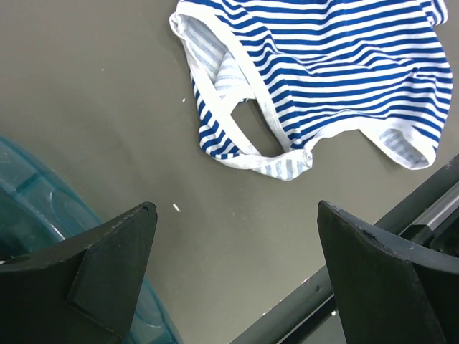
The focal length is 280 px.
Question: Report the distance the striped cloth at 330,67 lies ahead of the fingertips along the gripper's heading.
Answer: Approx. 15.4 centimetres.

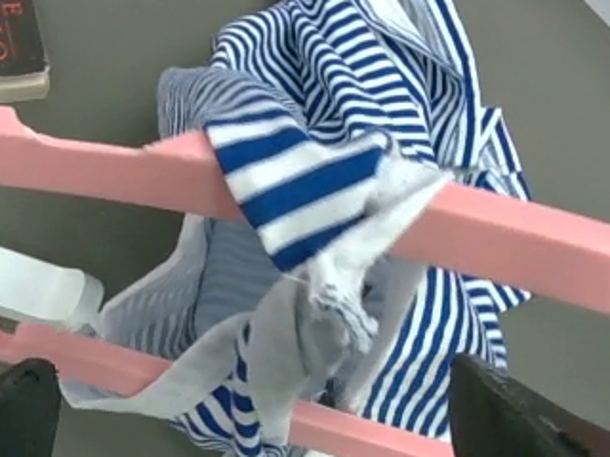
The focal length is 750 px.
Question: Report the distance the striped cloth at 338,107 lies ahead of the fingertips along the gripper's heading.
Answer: Approx. 25.6 centimetres.

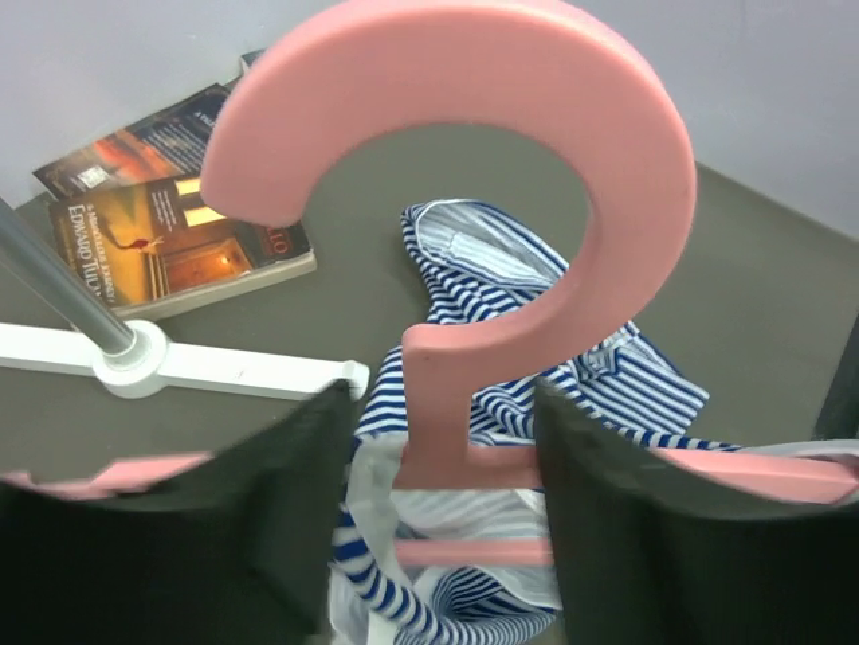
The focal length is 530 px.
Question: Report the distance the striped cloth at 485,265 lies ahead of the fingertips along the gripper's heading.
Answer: Approx. 25.4 centimetres.

